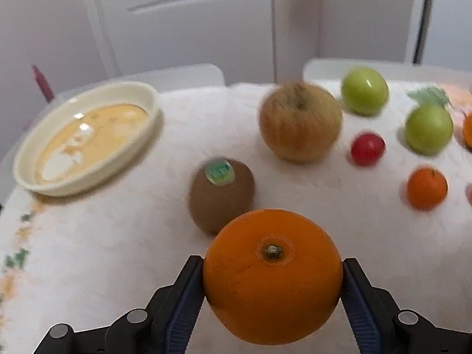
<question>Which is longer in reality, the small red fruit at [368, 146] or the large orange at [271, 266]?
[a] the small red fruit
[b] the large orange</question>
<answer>[b]</answer>
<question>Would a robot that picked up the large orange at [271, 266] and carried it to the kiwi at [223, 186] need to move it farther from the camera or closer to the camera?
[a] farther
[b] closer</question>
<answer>[a]</answer>
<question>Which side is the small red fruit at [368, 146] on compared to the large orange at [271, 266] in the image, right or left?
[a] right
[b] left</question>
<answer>[a]</answer>
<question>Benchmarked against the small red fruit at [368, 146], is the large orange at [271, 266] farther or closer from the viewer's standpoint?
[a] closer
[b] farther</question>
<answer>[a]</answer>
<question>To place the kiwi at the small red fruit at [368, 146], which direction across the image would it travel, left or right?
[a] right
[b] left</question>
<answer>[a]</answer>
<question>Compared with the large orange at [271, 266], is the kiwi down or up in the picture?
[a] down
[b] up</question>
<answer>[b]</answer>
